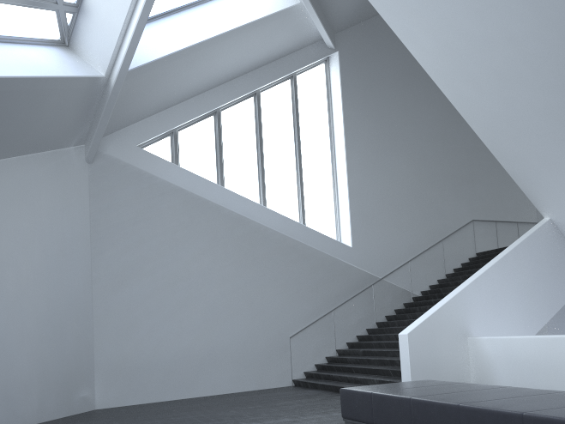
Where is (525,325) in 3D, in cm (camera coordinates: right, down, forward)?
(537, 251, 1638)

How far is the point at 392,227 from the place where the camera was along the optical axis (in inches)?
897

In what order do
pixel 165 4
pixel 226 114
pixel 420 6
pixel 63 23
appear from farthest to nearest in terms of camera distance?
1. pixel 226 114
2. pixel 165 4
3. pixel 63 23
4. pixel 420 6

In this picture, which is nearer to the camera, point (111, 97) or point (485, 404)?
point (485, 404)

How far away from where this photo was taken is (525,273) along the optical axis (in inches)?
657

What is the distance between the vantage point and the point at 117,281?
17860mm

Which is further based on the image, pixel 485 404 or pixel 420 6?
pixel 420 6

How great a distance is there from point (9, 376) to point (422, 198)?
45.0 ft

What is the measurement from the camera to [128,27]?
51.2 feet

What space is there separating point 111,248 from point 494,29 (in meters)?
10.0

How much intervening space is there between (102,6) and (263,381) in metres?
9.81

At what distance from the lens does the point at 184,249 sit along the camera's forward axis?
1891 centimetres

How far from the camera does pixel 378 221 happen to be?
22.5m

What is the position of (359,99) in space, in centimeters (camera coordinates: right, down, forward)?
(232, -338, 2285)

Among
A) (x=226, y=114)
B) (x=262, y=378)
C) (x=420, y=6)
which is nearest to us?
(x=420, y=6)

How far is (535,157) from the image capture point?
15.5 metres

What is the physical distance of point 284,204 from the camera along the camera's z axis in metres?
21.5

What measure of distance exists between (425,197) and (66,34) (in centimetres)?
1219

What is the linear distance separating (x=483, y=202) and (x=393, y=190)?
3988 mm

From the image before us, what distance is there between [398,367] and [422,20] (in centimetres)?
726

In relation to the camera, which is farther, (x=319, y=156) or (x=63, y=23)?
(x=319, y=156)

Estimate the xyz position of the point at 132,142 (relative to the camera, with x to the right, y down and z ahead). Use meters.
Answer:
(-3.58, -1.67, 18.63)

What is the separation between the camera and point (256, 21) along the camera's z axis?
1903cm
